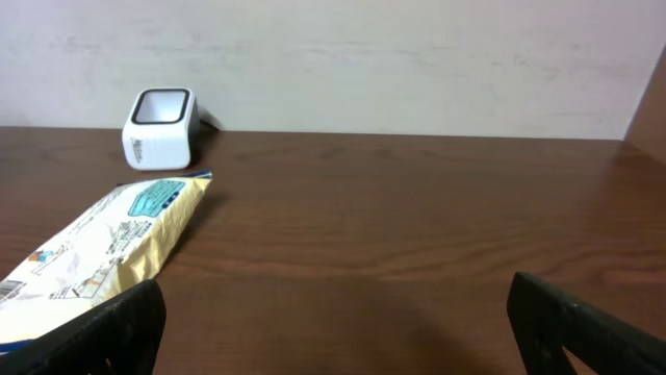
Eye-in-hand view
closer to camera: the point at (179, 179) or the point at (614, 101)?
The point at (179, 179).
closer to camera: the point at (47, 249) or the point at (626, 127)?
The point at (47, 249).
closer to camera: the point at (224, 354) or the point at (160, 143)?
The point at (224, 354).
